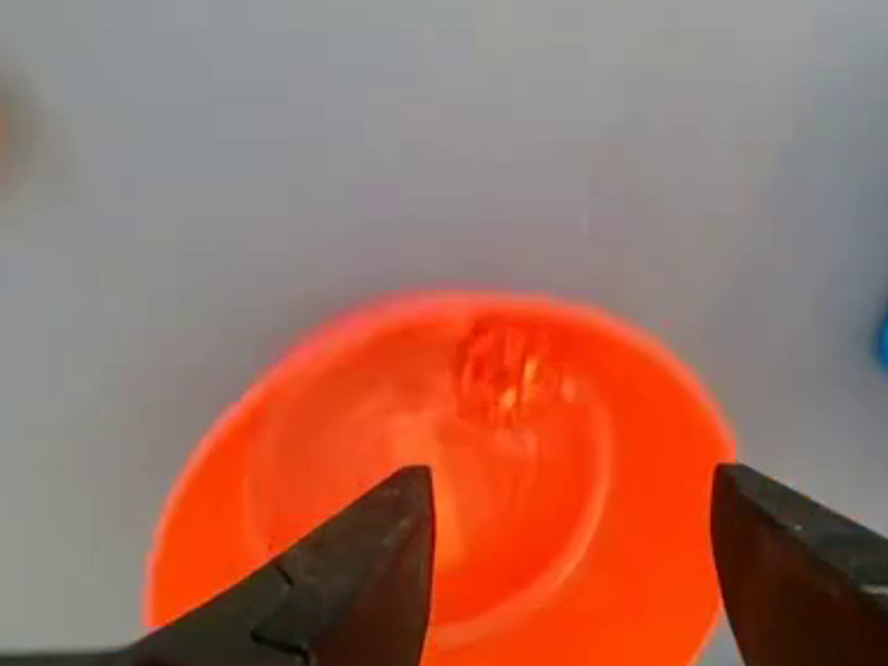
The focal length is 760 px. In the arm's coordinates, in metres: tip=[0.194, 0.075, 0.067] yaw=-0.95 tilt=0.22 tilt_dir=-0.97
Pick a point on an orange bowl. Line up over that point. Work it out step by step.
Orange bowl: pixel (508, 389)
Going straight down, the gripper lands at: (483, 352)
Offset right in the image ≈ 0.007 m
Offset up in the image ≈ -0.010 m
Image right, in the arm's axes = (cos(yaw), sin(yaw)) = (cos(-0.95), sin(-0.95)) = (0.582, -0.813)
Image up, in the arm's axes = (-sin(yaw), cos(yaw)) = (0.813, 0.582)
Move = offset right × image right + offset up × image up = 0.007 × (0.582, -0.813) + (-0.010) × (0.813, 0.582) = (-0.004, -0.012) m
New position = tip + move = (0.194, 0.075) + (-0.004, -0.012) = (0.190, 0.063) m
Distance to move = √((-0.004)² + (-0.012)²) = 0.013 m
Already lined up (within 0.02 m)? 0.013 < 0.02, so yes
